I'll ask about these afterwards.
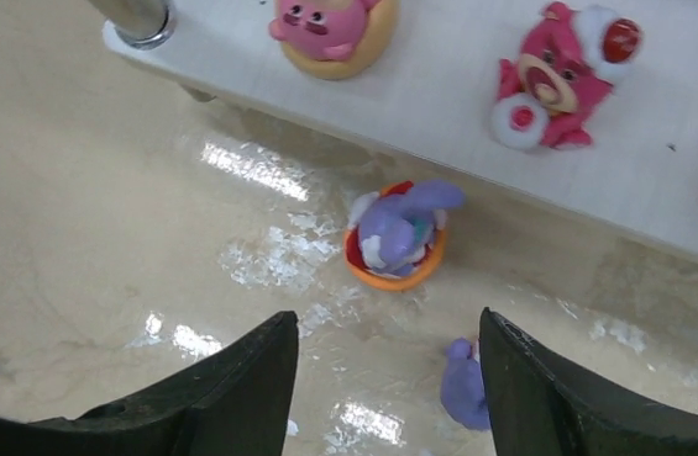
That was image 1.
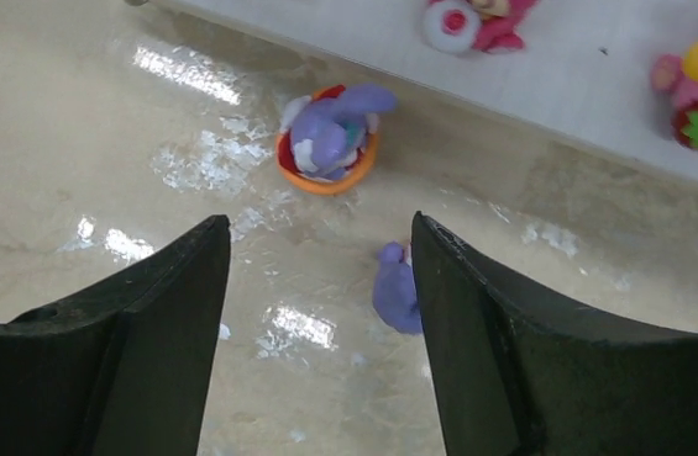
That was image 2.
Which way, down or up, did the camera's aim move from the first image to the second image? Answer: down
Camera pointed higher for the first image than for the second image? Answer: yes
